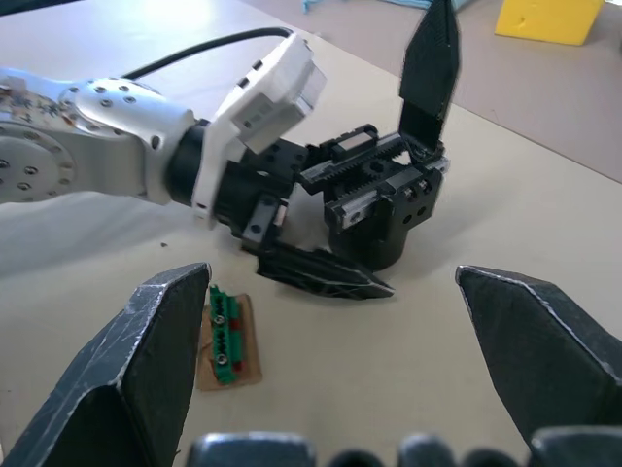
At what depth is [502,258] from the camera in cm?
22.1

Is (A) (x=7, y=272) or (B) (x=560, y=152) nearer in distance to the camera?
(A) (x=7, y=272)

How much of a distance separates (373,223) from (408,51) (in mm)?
85

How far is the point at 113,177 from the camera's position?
207 mm

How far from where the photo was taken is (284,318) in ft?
0.654

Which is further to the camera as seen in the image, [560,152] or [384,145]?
[560,152]

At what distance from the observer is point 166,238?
242mm

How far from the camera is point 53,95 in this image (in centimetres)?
19.1

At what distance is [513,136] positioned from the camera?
31.0cm

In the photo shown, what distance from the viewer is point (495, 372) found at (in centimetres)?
8.7

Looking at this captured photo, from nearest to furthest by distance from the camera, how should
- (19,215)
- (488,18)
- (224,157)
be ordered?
(224,157) < (19,215) < (488,18)

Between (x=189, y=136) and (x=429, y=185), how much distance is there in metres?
0.131

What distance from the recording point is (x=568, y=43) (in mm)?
429

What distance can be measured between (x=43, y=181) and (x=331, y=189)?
15.3cm

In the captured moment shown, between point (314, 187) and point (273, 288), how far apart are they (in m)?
0.060

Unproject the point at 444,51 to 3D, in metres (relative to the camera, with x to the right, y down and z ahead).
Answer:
(0.056, -0.079, 0.162)

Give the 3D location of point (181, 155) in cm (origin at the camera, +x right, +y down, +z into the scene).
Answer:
(-7.2, -4.3, 20.7)

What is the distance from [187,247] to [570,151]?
293 millimetres

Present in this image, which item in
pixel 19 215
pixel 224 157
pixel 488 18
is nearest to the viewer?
pixel 224 157

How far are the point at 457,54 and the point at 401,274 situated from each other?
114 mm

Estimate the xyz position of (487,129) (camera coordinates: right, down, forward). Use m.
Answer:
(0.146, -0.088, 0.318)

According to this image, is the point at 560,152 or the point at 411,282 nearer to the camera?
the point at 411,282

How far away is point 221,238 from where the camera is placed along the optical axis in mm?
240
